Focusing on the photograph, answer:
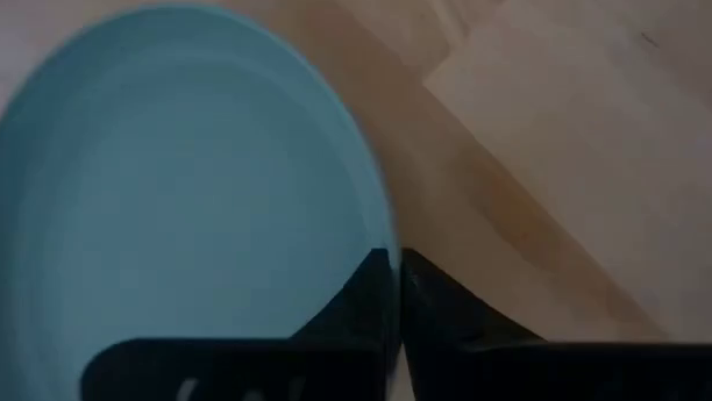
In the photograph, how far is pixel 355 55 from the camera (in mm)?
124

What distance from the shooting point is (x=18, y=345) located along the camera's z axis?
0.555 ft

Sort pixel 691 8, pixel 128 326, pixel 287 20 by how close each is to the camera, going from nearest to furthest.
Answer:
pixel 691 8, pixel 287 20, pixel 128 326

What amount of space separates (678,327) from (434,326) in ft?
0.26

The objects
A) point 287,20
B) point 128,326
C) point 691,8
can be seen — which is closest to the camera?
point 691,8

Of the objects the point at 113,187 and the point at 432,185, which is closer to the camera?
the point at 432,185

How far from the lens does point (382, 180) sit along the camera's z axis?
0.385ft

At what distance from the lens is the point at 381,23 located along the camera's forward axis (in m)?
0.12

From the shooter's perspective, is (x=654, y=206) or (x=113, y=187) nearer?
(x=654, y=206)

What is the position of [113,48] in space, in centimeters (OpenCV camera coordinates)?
(-9.2, -5.8, 14.5)

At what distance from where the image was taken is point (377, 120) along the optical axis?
122 millimetres

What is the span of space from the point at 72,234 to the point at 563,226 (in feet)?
0.62

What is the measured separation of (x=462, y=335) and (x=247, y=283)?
0.10 meters

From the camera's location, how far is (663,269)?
9.8cm

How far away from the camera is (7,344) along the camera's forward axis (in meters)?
0.17

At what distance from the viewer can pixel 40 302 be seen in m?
0.17

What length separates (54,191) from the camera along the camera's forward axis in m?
0.17

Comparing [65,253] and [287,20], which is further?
[65,253]

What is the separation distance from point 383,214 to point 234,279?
6.2cm

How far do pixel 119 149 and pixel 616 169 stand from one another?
176 millimetres

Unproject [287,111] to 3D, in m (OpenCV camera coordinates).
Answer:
(-0.023, -0.030, 0.128)

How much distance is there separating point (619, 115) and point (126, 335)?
7.55 inches

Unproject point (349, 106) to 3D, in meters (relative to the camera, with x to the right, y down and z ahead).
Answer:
(-0.002, -0.031, 0.124)
